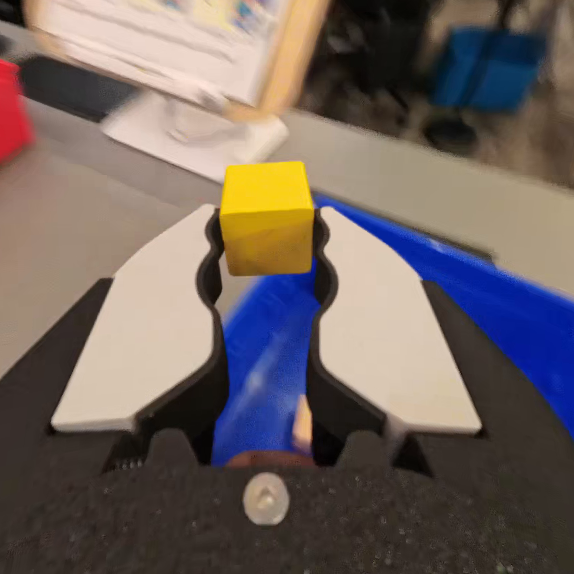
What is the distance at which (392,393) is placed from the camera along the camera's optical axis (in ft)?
0.232

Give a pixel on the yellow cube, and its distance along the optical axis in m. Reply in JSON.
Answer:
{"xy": [266, 218], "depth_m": 0.116}

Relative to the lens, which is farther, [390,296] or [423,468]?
[390,296]

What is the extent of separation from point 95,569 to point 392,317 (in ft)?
0.211

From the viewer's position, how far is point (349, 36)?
2.060 meters

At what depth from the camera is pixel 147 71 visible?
35.5cm

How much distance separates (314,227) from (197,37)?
1.056 feet

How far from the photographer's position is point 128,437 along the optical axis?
0.211ft

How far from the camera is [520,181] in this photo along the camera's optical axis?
1.671 feet

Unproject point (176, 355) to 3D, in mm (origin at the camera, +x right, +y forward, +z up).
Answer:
(-22, 75, -13)

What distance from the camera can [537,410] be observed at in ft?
0.228

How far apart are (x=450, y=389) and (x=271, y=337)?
0.900ft

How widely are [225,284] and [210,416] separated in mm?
307

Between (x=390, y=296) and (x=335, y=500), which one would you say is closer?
(x=335, y=500)

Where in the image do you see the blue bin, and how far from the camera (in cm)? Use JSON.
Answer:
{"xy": [527, 328], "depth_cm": 30.7}

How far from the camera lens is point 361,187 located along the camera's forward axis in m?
0.478

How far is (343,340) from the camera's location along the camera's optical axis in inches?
3.13

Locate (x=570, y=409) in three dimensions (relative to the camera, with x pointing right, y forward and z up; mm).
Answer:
(171, 246, -71)
